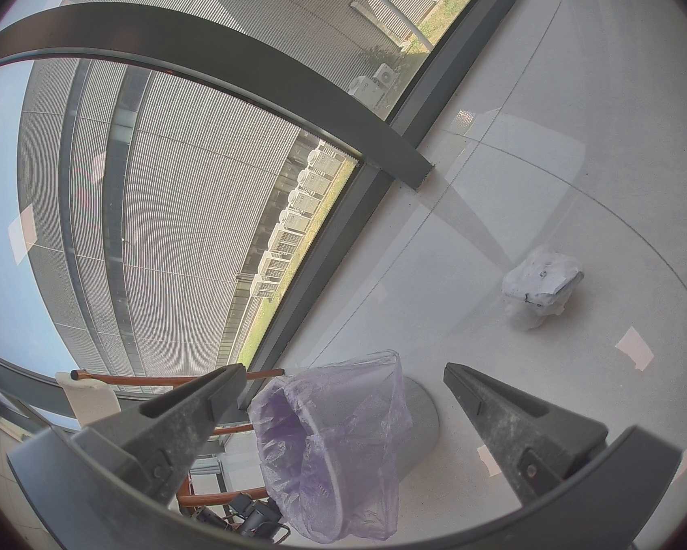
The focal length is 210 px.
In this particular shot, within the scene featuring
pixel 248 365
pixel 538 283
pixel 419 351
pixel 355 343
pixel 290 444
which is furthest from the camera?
pixel 248 365

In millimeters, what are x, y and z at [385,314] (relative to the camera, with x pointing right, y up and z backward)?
(88, -84, -435)

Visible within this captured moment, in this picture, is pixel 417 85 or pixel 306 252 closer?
pixel 417 85

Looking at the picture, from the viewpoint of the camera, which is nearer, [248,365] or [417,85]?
[417,85]

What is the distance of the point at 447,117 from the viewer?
0.353m

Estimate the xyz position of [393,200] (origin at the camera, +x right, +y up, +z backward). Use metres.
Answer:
(0.114, 0.170, -0.457)

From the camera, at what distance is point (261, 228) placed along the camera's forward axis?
510 mm

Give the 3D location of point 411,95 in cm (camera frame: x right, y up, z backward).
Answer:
(15.7, 41.1, -37.2)

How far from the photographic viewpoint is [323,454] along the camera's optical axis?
161mm

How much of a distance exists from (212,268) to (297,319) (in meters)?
0.307

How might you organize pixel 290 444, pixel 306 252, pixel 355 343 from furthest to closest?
1. pixel 306 252
2. pixel 355 343
3. pixel 290 444

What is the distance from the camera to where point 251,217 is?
1.571 feet

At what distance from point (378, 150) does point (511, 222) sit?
0.242 m

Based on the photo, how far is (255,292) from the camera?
65.3cm

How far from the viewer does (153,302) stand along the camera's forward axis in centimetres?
50.5

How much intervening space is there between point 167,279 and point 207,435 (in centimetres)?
61.0

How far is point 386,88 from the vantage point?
37.1cm

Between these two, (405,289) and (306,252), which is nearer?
(405,289)

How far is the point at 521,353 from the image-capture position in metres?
0.229

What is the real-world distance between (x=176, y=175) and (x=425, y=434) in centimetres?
65.3

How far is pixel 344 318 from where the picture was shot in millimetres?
535

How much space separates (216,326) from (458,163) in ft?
2.833

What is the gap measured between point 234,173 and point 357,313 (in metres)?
0.422
